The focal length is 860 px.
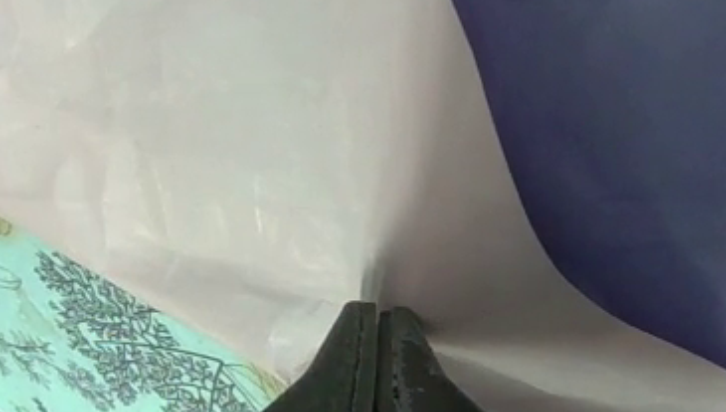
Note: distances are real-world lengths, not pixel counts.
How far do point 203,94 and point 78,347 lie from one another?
0.118m

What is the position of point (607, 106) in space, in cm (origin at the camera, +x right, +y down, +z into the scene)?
(3.0, -1.2, 10.5)

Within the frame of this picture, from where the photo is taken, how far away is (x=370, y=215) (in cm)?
13.8

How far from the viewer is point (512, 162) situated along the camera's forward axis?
0.388 ft

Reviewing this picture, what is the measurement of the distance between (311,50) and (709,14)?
0.056 m

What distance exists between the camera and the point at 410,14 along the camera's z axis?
113 mm

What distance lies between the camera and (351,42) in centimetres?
12.2

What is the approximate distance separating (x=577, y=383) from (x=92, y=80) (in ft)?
0.327

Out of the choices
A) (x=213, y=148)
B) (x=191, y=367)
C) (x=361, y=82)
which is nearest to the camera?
(x=361, y=82)

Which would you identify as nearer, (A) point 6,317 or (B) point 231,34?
(B) point 231,34

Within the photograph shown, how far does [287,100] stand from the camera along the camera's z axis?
134mm

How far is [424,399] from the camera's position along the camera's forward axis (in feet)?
0.319

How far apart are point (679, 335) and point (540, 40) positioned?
0.046 meters

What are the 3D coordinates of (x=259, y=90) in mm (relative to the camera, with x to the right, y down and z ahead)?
(-16, -18, 137)

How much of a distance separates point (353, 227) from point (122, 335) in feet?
0.323

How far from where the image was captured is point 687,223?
108 mm

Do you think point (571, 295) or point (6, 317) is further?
point (6, 317)

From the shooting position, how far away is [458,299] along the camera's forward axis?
0.453 ft

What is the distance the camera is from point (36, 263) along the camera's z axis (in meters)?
0.220

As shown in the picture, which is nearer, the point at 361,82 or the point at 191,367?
the point at 361,82

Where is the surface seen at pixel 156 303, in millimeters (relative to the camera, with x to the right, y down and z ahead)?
(-45, 21, 188)

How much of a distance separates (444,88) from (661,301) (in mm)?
42

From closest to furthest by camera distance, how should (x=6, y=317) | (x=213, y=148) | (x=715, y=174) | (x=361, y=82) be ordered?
(x=715, y=174) → (x=361, y=82) → (x=213, y=148) → (x=6, y=317)
